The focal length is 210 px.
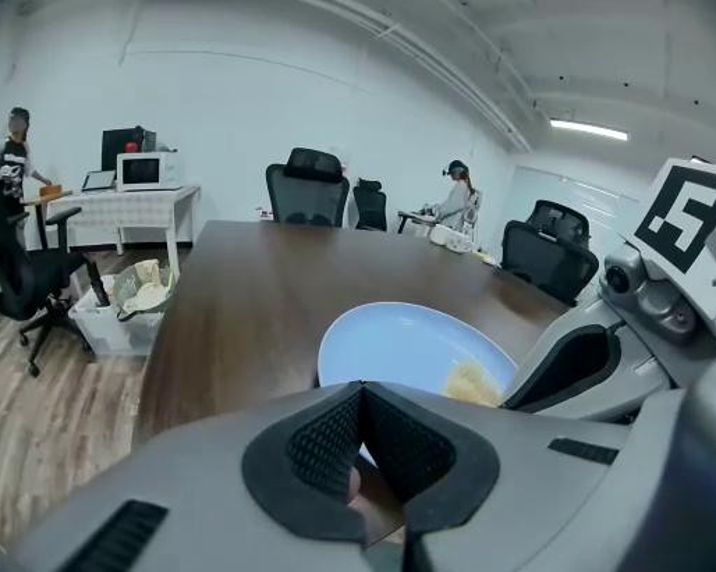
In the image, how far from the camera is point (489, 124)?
12.783 feet

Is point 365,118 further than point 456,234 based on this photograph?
Yes

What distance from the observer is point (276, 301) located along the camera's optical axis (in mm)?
320

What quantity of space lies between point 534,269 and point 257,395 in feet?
4.611

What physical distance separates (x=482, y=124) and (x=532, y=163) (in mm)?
1985

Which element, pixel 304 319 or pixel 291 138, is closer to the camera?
pixel 304 319

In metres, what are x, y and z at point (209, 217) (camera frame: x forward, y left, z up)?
(2.252, 1.851, 0.843)

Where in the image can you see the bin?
[119, 337]

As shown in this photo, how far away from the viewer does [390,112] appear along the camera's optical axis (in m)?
2.776

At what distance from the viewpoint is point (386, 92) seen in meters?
2.599

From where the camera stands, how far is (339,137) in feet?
8.641

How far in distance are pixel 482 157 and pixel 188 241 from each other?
5981 millimetres

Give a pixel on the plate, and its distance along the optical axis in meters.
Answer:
[400,341], 0.289 meters

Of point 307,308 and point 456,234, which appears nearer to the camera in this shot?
point 307,308

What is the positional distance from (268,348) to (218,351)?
57 mm

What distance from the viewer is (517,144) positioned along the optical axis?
4323 millimetres

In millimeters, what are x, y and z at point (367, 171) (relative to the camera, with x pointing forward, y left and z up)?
(3049, -138, 1789)

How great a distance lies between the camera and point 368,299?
391 mm

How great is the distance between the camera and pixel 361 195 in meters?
3.021
